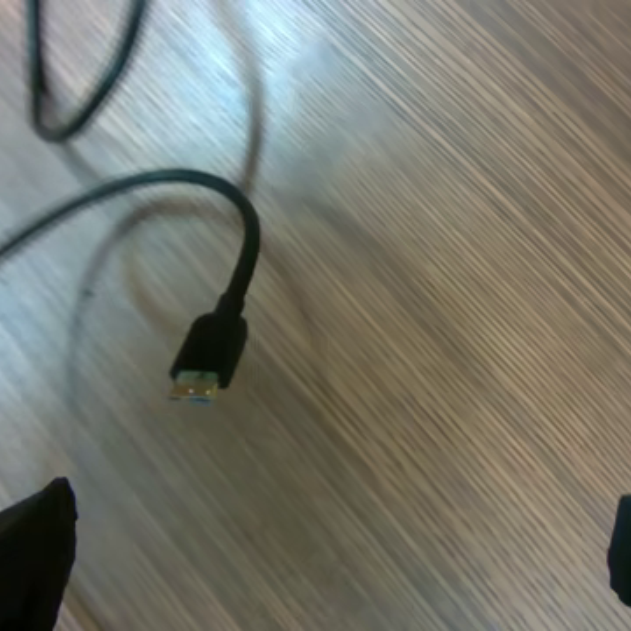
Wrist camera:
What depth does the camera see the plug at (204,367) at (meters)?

0.227 meters

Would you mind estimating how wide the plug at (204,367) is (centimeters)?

2.3 centimeters

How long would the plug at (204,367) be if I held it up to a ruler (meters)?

0.038 meters

